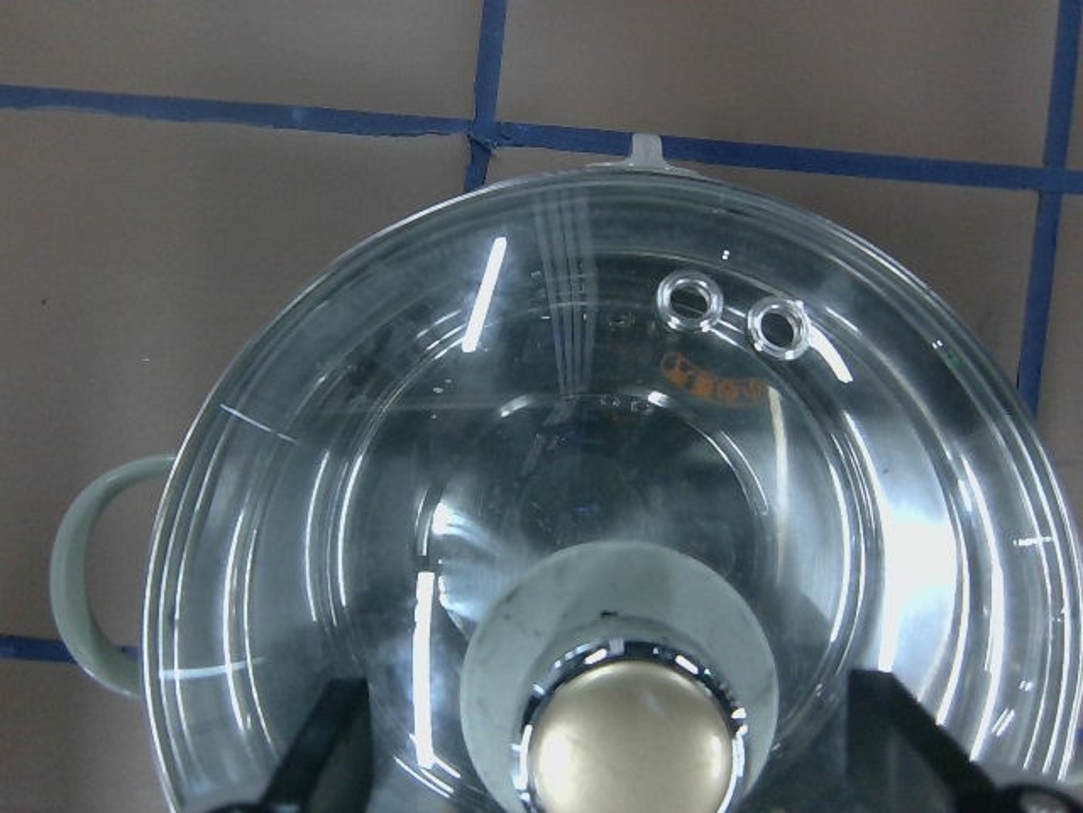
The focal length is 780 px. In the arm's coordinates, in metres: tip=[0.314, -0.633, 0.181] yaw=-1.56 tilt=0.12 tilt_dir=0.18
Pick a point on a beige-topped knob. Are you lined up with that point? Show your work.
Beige-topped knob: at (635, 746)
Going straight down, the gripper lands at: (604, 695)
Offset right in the image ≈ 0.005 m
Offset up in the image ≈ -0.003 m
Image right, in the arm's axes = (cos(yaw), sin(yaw)) = (cos(-1.56), sin(-1.56)) = (0.011, -1.000)
Image up, in the arm's axes = (-sin(yaw), cos(yaw)) = (1.000, 0.011)
Move = offset right × image right + offset up × image up = 0.005 × (0.011, -1.000) + (-0.003) × (1.000, 0.011) = (-0.003, -0.005) m
New position = tip + move = (0.314, -0.633) + (-0.003, -0.005) = (0.311, -0.638) m
Length of the move = √((-0.003)² + (-0.005)²) = 0.006 m
Lined up (within 0.02 m)? 0.006 < 0.02, so yes
